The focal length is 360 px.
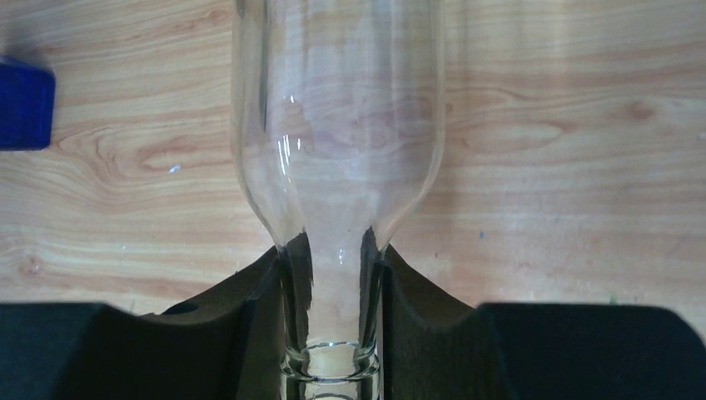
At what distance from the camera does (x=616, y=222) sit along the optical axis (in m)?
0.164

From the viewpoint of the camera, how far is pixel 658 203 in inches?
6.20

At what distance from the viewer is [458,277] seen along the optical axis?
0.190 m

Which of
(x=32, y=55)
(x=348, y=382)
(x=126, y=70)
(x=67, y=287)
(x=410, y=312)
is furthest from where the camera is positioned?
(x=67, y=287)

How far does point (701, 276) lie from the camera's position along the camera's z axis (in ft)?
0.514

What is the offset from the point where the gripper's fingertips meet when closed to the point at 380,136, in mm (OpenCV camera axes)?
(21, -49, 26)

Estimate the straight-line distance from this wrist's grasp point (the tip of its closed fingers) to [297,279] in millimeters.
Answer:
35

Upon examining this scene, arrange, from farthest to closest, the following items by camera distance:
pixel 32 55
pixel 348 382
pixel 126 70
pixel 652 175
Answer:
pixel 32 55 → pixel 126 70 → pixel 652 175 → pixel 348 382

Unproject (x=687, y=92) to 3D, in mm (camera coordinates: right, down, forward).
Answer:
(141, -44, 149)

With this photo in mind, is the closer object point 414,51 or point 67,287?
point 414,51

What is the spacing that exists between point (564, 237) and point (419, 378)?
0.148 metres

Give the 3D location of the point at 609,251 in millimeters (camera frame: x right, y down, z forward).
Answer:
(122, 25, 166)

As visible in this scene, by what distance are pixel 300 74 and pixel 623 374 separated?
0.176 m

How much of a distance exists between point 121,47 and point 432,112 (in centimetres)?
21.3

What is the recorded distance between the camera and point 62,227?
11.18 inches

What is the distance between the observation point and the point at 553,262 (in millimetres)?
175

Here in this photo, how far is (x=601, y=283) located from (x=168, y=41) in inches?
11.02

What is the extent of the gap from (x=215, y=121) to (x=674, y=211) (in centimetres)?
24.3

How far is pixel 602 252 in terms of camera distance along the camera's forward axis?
6.59 inches

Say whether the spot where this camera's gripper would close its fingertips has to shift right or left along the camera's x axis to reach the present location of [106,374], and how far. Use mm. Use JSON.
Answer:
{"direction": "left", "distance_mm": 19}

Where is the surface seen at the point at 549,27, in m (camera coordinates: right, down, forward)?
(0.090, -0.077, 0.160)

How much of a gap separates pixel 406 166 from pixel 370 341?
0.094 m

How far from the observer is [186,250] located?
0.810 ft

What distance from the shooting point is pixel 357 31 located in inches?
6.78

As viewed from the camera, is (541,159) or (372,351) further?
(541,159)

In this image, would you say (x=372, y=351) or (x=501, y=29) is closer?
(x=372, y=351)

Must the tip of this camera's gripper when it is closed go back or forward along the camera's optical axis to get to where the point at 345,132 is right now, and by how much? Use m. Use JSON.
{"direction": "forward", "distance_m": 0.027}
